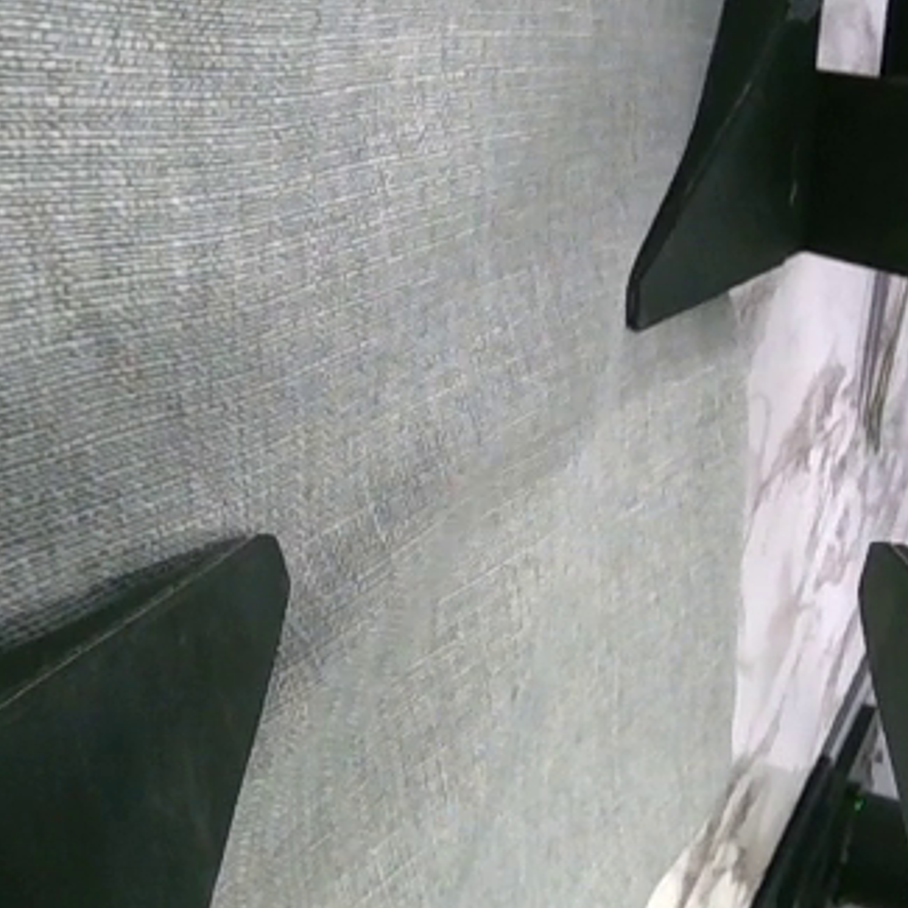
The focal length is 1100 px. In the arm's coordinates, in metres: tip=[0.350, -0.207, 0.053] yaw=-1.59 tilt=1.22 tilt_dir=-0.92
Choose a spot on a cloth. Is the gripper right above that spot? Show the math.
Cloth: pixel (185, 182)
Spot straight below the gripper: (327, 530)
Error right in the image: about -0.024 m
Error up in the image: about 0.053 m
Image right, in the arm's axes = (cos(yaw), sin(yaw)) = (cos(-1.59), sin(-1.59)) = (-0.019, -1.000)
Image up, in the arm's axes = (-sin(yaw), cos(yaw)) = (1.000, -0.019)
Move = error right * image right + error up * image up = -0.024 * (-0.019, -1.000) + 0.053 * (1.000, -0.019) = (0.053, 0.023) m
Goal = tip + move = (0.350, -0.207) + (0.053, 0.023) = (0.403, -0.184) m
Length of the move = sqrt(0.053^2 + 0.023^2) = 0.058 m
Lined up (within 0.02 m)? 0.058 >= 0.02, so no
